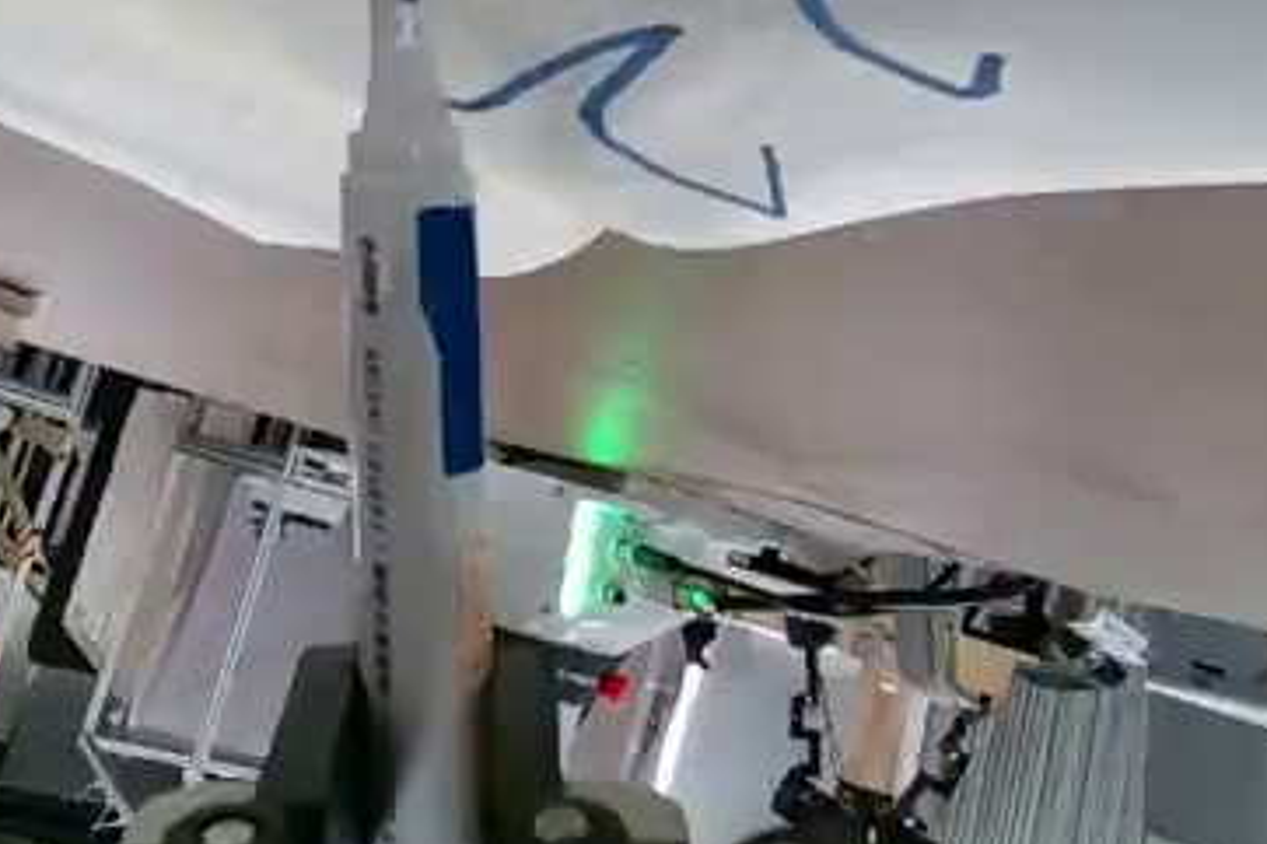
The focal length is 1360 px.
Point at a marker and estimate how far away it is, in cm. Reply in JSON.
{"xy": [411, 218], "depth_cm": 12.8}
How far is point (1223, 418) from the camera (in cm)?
28.9
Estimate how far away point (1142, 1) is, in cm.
12.1
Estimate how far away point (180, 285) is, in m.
0.56
